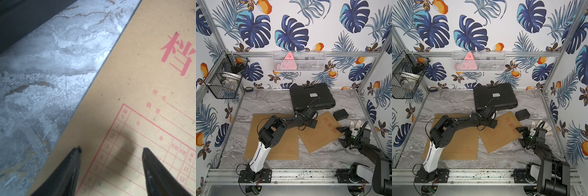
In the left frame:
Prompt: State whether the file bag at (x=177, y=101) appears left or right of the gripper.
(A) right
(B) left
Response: A

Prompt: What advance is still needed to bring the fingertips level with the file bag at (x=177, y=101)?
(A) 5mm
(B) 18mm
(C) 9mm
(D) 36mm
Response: D

